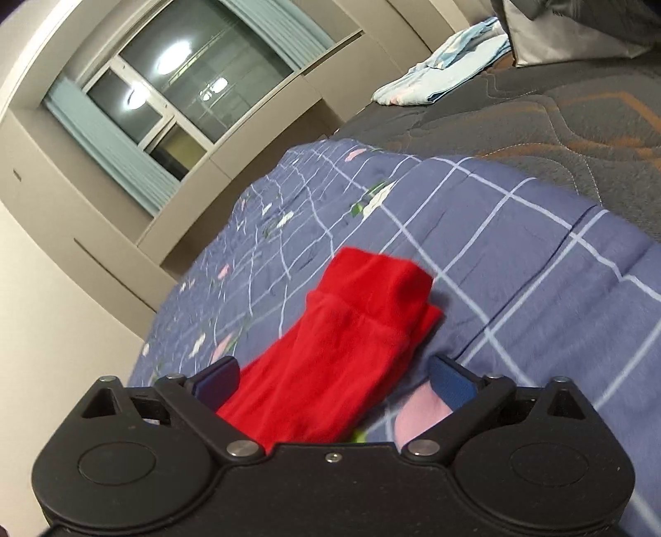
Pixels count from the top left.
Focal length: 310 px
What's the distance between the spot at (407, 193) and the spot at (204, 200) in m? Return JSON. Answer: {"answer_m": 1.55}
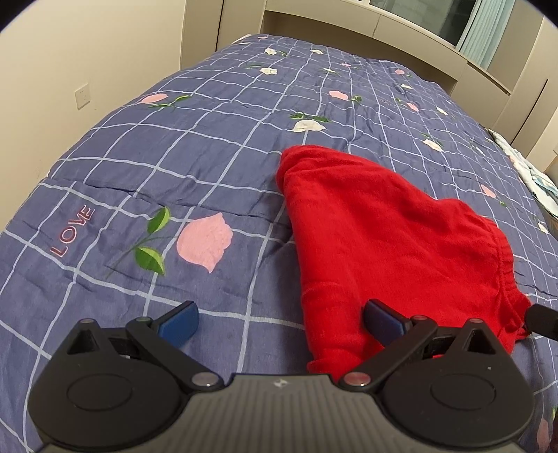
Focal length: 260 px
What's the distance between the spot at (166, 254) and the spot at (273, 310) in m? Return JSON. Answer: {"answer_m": 0.08}
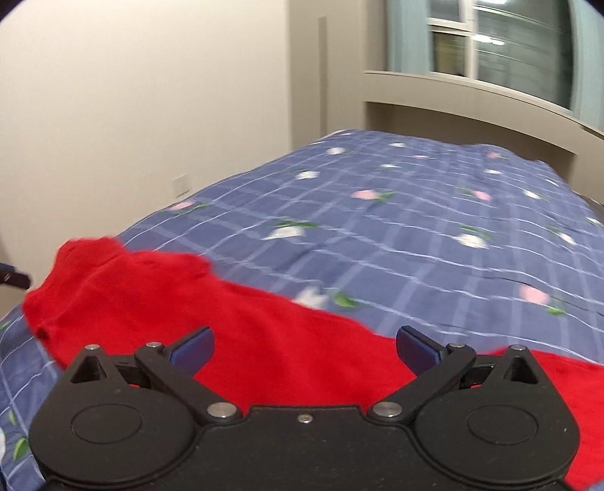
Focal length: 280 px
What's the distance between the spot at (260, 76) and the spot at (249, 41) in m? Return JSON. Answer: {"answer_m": 0.25}
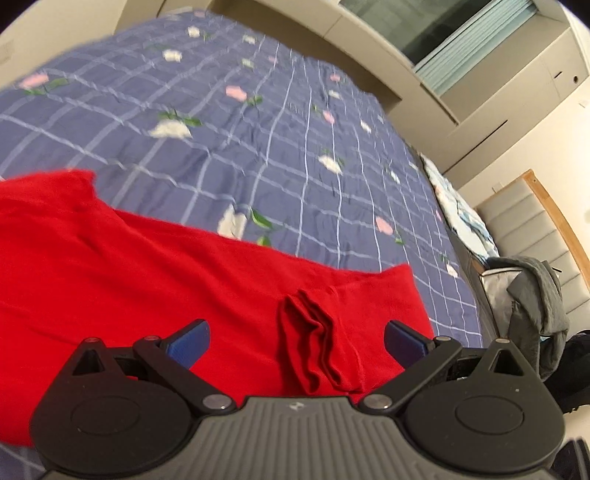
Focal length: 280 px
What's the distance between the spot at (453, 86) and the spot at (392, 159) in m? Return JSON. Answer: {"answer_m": 1.80}
